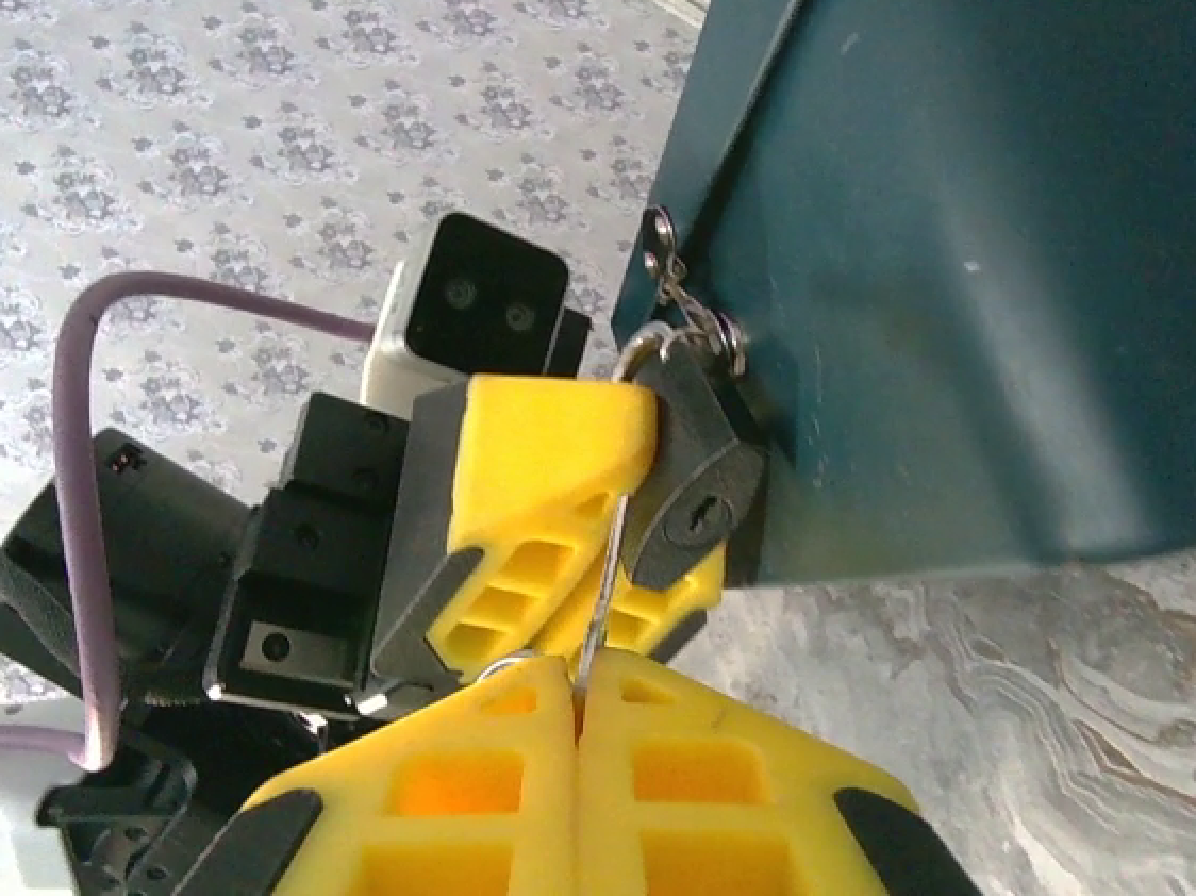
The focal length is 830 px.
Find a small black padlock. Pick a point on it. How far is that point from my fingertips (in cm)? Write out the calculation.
Where the fingertips would meet: pixel (578, 700), depth: about 9.3 cm
Small black padlock: pixel (696, 496), depth: about 12.7 cm
Forward = object depth - fingertip depth = 12.7 - 9.3 = 3.4 cm
Right of the fingertips: about 1.8 cm
Down from the fingertips: about -1.9 cm
Straight-line distance = sqrt(forward^2 + right^2 + down^2) = sqrt(3.4^2 + 1.8^2 + (-1.9)^2) = 4.3 cm
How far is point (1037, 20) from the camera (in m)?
0.068
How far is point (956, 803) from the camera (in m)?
0.245
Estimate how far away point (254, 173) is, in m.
0.679
